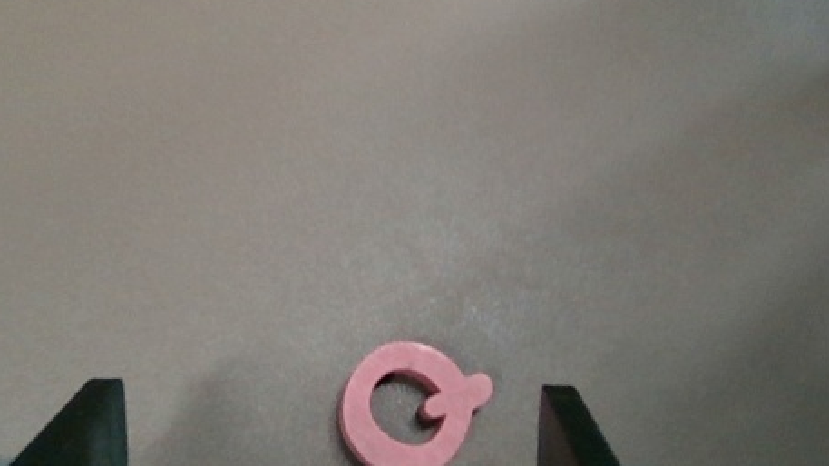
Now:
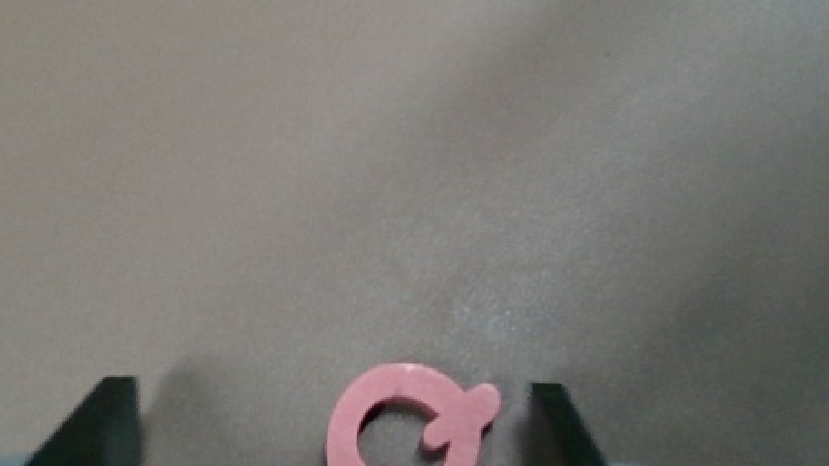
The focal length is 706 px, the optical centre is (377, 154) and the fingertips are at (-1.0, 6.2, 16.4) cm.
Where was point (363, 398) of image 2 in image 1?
[380, 365]
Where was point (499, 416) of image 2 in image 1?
[490, 402]
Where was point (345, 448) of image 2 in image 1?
[359, 402]
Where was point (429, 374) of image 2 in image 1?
[437, 356]
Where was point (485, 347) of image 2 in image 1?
[484, 343]
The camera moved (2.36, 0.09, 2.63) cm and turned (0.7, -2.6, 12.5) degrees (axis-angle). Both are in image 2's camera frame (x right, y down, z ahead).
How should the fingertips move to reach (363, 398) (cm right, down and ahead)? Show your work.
Same point in image 1: (380, 365)
Lens distortion: small
With the camera's turn undone = (380, 365) rotated by (-0.7, 2.6, -12.5) degrees = (459, 366)
Parallax in x = 459 - 363 = 96 px
Pixels from centre = 459 - 377 = 82 px
Depth = (focal length × move right - pixels from centre × move ahead) / parallax = (706 × 2.36 - 82 × 2.63) / 96 = (1666.16 - 215.66) / 96 = 1450.5 / 96 = 15.1 cm
Right of the camera = (x - centre x) × depth / focal length = (363 - 377) × 15.1 / 706 = -0.3 cm
Down from the camera = (y - centre y) × depth / focal length = (398 - 154) × 15.1 / 706 = 5.2 cm
From the fingertips = (right, down, depth) - fingertips = (-0.3, 5.2, 15.1) - (-1.0, 6.2, 16.4) = (0.7, -1.0, -1.3) cm
Between the fingers? maybe
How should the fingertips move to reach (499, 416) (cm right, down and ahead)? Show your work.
Same point in image 1: (490, 402)
Lens distortion: small
With the camera's turn undone = (490, 402) rotated by (-0.7, 2.6, -12.5) degrees = (576, 380)
Parallax in x = 576 - 499 = 77 px
Pixels from centre = 576 - 377 = 199 px
Depth = (focal length × move right - pixels from centre × move ahead) / parallax = (706 × 2.36 - 199 × 2.63) / 77 = (1666.16 - 523.37) / 77 = 1142.79 / 77 = 14.8 cm
Right of the camera = (x - centre x) × depth / focal length = (499 - 377) × 14.8 / 706 = 2.6 cm
Down from the camera = (y - centre y) × depth / focal length = (416 - 154) × 14.8 / 706 = 5.5 cm
From the fingertips = (right, down, depth) - fingertips = (2.6, 5.5, 14.8) - (-1.0, 6.2, 16.4) = (3.6, -0.7, -1.6) cm
Between the fingers? maybe
